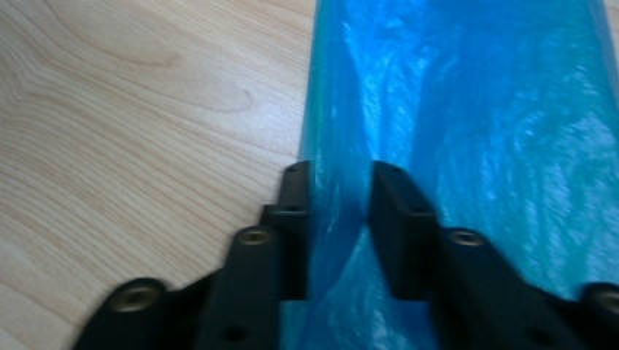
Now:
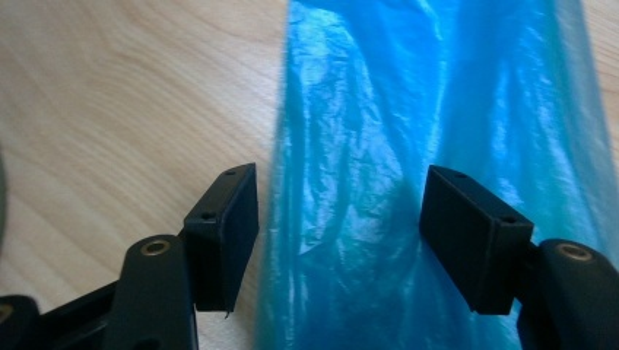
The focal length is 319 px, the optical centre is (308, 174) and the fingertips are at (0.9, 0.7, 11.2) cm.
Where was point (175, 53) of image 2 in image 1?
[85, 86]
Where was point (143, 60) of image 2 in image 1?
[54, 96]
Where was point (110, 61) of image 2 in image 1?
[22, 101]
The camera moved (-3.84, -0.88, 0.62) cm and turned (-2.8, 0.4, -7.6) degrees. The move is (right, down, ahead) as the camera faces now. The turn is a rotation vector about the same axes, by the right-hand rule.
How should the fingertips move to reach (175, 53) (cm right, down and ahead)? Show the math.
Match in image 1: (85, 86)
Lens distortion: small
Without the rotation = (85, 86) rotated by (2.8, -0.4, 7.6) degrees = (93, 39)
Shift in x = 93 - 175 = -82 px
Pixels from centre = 93 - 308 = -215 px
Depth = (focal length * move right - pixels from centre * move ahead) / shift = (319 * (-3.84) - (-215) * 0.62) / (-82) = (-1224.96 - (-133.3)) / (-82) = -1091.66 / (-82) = 13.3 cm
Right of the camera = (x - centre x) * depth / focal length = (175 - 308) * 13.3 / 319 = -5.5 cm
Down from the camera = (y - centre y) * depth / focal length = (53 - 174) * 13.3 / 319 = -5.0 cm
Offset = (right, down, depth) - fingertips = (-5.5, -5.0, 13.3) - (0.9, 0.7, 11.2) = (-6.4, -5.7, 2.1) cm
Between the fingers? no
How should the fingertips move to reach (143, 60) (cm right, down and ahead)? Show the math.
Match in image 1: (54, 96)
Lens distortion: small
Without the rotation = (54, 96) rotated by (2.8, -0.4, 7.6) degrees = (60, 45)
Shift in x = 60 - 143 = -83 px
Pixels from centre = 60 - 308 = -248 px
Depth = (focal length * move right - pixels from centre * move ahead) / shift = (319 * (-3.84) - (-248) * 0.62) / (-83) = (-1224.96 - (-153.76)) / (-83) = -1071.2 / (-83) = 12.9 cm
Right of the camera ≈ -6.8 cm
Down from the camera ≈ -4.7 cm
Offset = (right, down, depth) - fingertips = (-6.8, -4.7, 12.9) - (0.9, 0.7, 11.2) = (-7.7, -5.4, 1.7) cm
Between the fingers? no
